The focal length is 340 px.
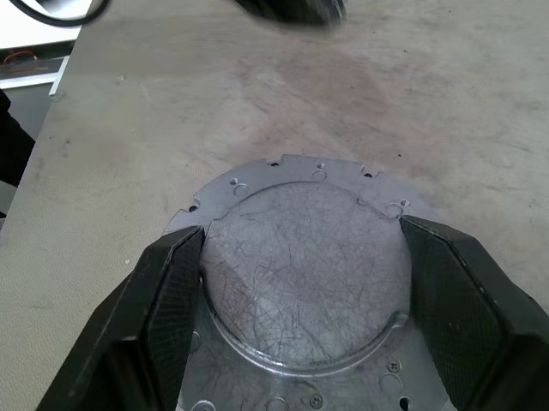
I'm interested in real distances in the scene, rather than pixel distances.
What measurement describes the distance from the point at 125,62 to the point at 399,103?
0.170 meters

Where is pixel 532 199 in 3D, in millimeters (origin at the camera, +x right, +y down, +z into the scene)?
(104, -2, 134)

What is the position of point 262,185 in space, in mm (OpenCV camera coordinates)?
(-3, -6, 113)

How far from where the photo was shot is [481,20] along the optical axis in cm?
20.2

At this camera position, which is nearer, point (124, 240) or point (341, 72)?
point (124, 240)

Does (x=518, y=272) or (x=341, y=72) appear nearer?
(x=518, y=272)

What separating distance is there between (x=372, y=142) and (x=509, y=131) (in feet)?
0.205

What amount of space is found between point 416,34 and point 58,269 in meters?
0.224

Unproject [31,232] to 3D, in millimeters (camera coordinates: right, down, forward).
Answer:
(-105, 12, 146)

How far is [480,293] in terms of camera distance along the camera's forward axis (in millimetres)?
63

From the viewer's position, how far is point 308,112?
0.575 feet

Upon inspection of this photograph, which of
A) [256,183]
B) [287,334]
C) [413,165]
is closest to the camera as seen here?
[287,334]

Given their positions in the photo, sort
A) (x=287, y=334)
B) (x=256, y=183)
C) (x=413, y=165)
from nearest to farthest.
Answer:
(x=287, y=334) → (x=256, y=183) → (x=413, y=165)

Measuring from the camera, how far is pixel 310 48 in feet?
0.666

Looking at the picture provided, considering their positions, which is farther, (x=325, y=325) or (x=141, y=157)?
(x=141, y=157)

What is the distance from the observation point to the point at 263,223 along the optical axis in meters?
0.104

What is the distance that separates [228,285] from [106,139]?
12.6 centimetres

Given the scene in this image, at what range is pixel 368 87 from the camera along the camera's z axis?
180mm

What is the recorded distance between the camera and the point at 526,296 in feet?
0.205

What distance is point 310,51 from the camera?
201mm

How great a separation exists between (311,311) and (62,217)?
0.405ft

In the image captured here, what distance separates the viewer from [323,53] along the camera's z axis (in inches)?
7.84
